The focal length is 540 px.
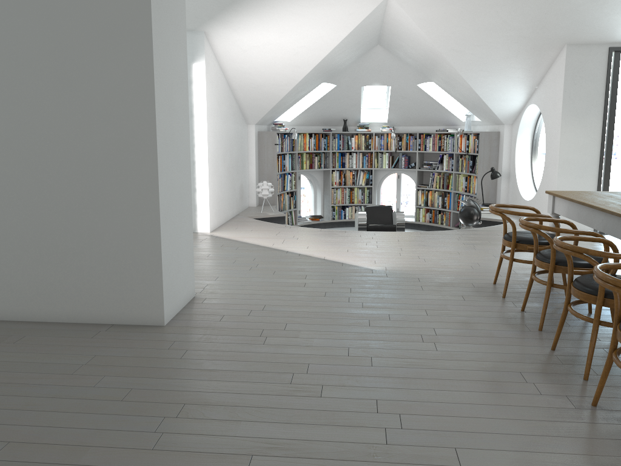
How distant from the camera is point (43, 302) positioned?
150 inches

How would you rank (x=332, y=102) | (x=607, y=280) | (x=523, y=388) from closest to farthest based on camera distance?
(x=607, y=280), (x=523, y=388), (x=332, y=102)

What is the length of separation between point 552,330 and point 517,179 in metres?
5.71

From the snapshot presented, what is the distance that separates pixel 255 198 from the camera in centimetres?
980

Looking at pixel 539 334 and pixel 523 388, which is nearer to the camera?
pixel 523 388

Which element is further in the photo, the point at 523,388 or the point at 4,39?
the point at 4,39

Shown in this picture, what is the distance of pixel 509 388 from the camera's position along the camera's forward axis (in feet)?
9.30

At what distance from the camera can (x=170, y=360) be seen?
10.4ft

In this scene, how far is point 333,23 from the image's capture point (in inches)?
260

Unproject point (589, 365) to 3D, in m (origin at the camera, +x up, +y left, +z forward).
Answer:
(-0.81, -1.51, 2.92)

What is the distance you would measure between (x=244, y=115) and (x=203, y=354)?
21.4 feet

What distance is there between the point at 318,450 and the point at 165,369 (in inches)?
46.0

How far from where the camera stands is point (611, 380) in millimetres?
2922

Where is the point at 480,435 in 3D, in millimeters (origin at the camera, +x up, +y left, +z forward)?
(-972, -755, 2387)

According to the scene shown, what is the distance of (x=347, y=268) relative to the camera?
5342mm

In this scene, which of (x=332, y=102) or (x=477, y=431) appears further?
(x=332, y=102)

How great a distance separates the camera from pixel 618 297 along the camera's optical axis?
253cm

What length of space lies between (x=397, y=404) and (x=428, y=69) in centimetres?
710

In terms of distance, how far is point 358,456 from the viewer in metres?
2.23

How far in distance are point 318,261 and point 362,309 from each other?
1589 mm

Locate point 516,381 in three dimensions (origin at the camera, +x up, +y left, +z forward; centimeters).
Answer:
(-89, -112, 291)

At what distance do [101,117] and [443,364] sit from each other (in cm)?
267

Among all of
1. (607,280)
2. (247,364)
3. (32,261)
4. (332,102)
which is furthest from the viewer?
(332,102)
